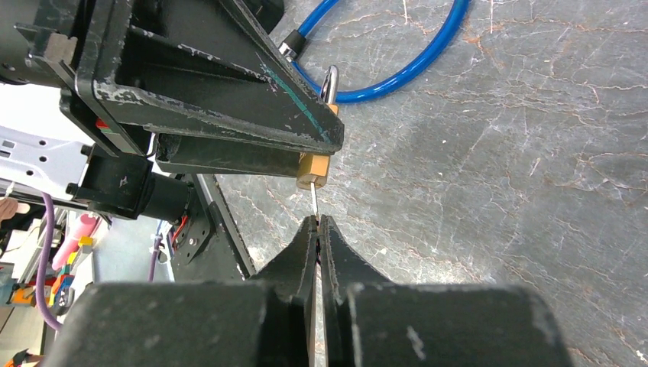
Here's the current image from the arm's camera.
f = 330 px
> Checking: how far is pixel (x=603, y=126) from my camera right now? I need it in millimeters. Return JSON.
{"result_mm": 188}
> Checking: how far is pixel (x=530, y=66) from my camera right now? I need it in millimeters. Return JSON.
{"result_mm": 226}
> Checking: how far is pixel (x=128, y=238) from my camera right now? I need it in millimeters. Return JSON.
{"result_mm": 627}
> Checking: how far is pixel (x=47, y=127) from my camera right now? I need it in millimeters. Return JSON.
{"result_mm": 394}
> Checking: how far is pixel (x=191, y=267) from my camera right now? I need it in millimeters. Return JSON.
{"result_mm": 439}
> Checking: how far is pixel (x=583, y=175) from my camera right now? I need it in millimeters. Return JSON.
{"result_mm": 188}
